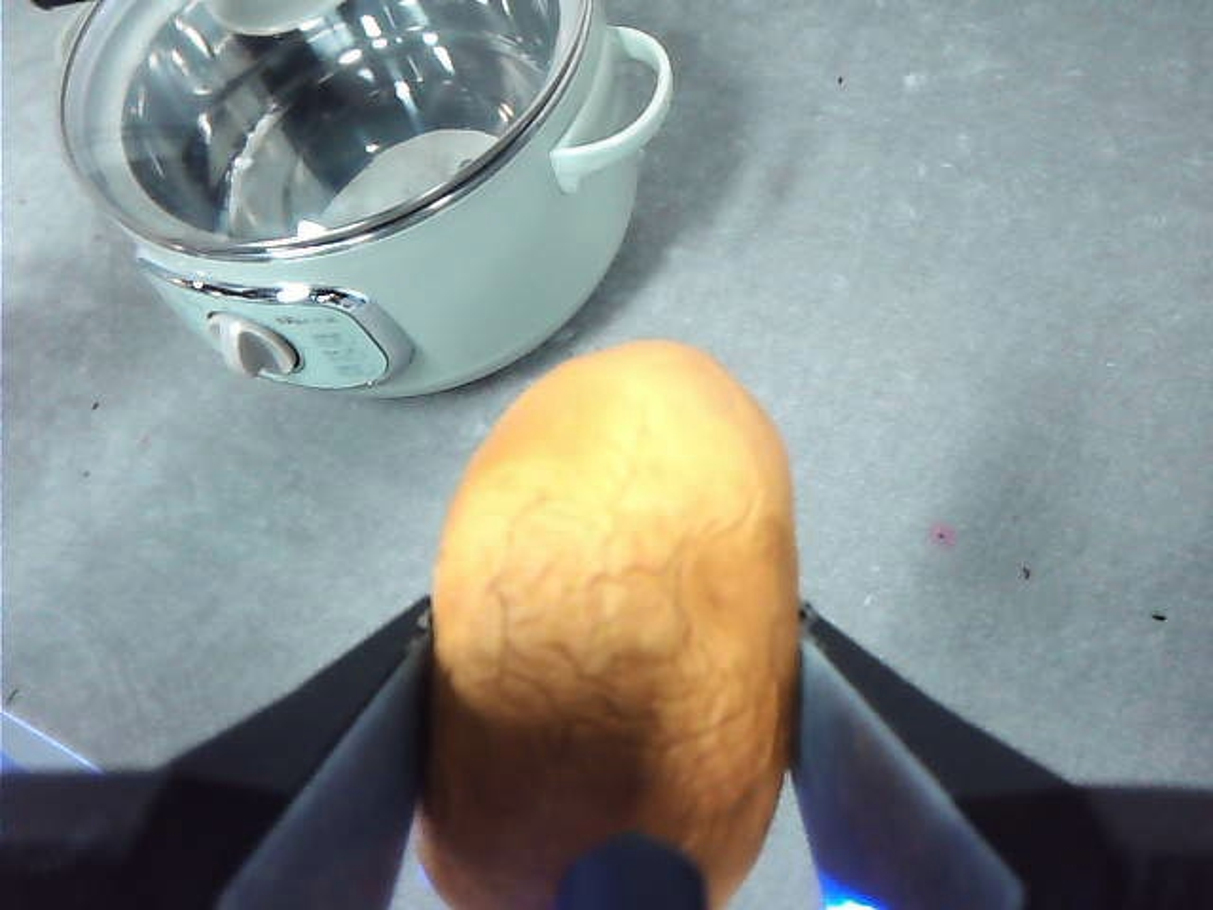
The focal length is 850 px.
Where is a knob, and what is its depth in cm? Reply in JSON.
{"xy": [254, 349], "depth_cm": 37.2}
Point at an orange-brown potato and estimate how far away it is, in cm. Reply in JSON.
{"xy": [616, 601], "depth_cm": 9.5}
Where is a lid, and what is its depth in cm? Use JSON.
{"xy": [296, 124], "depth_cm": 45.7}
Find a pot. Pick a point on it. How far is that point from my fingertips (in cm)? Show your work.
Where the fingertips would meet: pixel (620, 617), depth: about 13.4 cm
Pot: pixel (372, 194), depth: about 48.2 cm
Forward = object depth - fingertip depth = 48.2 - 13.4 = 34.8 cm
Right of the fingertips: about -14.0 cm
Down from the fingertips: about -17.1 cm
Straight-line distance = sqrt(forward^2 + right^2 + down^2) = sqrt(34.8^2 + (-14.0)^2 + (-17.1)^2) = 41.2 cm
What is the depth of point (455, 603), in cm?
10.1
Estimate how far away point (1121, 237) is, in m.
0.425
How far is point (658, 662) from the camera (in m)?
0.095
